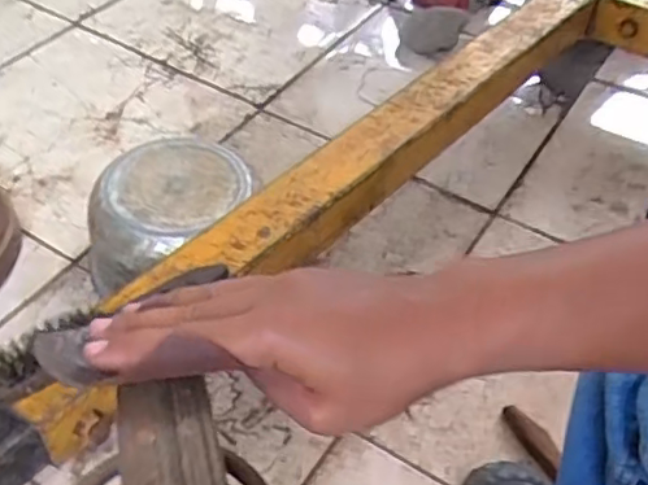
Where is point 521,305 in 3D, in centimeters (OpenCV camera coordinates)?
(8.6, 2.7, 32.3)

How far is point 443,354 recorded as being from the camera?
1.034 feet

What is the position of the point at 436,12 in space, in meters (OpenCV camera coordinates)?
(0.188, -0.384, 1.245)

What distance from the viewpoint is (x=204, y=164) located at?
870 mm

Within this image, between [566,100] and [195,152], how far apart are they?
2.056ft

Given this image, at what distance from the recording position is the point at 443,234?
1003 mm

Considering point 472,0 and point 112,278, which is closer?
point 112,278

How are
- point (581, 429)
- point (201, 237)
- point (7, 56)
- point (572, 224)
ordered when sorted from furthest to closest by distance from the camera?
point (7, 56) > point (572, 224) > point (201, 237) > point (581, 429)

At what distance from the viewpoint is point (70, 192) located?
1.000 metres

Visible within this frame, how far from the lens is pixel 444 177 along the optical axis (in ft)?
3.508

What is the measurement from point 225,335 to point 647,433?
24.5 cm

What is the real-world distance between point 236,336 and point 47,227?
0.724 meters

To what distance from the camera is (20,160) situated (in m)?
1.028

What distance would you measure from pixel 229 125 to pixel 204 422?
87.7 centimetres

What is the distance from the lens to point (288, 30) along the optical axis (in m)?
1.296

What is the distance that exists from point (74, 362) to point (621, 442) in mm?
313

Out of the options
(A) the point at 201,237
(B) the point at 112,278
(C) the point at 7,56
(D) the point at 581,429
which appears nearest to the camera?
(D) the point at 581,429

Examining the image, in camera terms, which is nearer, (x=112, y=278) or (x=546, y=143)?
(x=112, y=278)

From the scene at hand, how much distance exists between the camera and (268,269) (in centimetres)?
75.2

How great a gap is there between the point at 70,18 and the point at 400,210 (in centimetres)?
66.5

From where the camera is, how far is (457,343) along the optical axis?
0.316 metres

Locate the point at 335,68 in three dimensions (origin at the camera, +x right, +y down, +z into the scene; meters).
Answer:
(0.019, -0.284, 1.212)

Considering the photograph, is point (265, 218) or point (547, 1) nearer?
point (265, 218)
